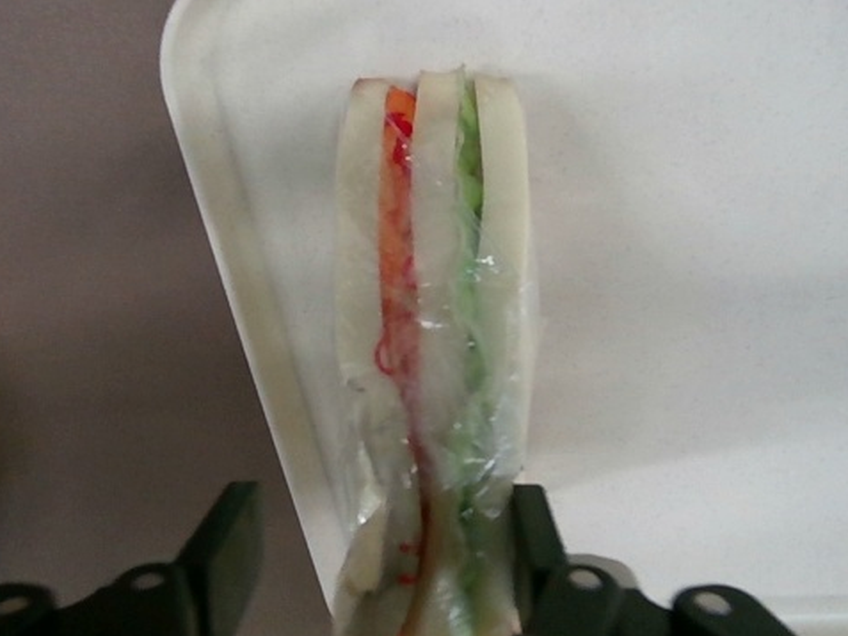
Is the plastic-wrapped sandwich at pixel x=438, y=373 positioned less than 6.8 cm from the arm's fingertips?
yep
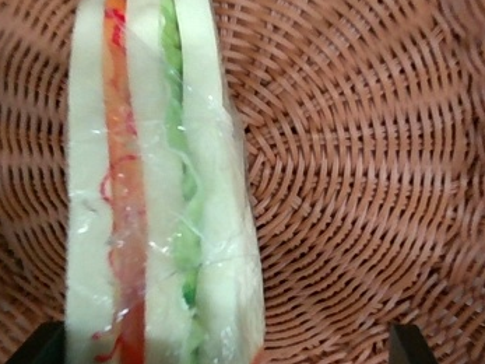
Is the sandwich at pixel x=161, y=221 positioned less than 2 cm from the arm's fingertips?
nope
